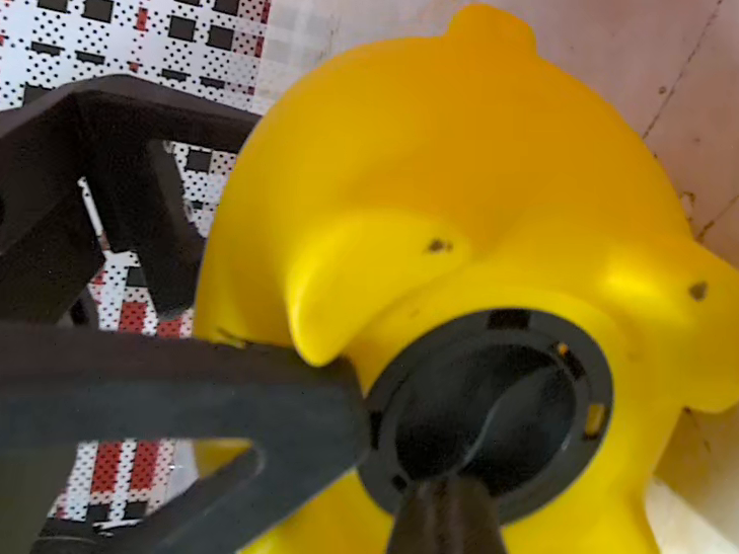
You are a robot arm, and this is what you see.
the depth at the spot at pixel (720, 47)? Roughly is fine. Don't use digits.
Six inches

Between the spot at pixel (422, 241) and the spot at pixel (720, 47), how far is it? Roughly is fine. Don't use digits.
Four inches

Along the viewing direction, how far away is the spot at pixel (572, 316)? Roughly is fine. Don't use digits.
Four inches

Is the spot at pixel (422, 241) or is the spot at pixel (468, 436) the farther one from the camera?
The spot at pixel (468, 436)

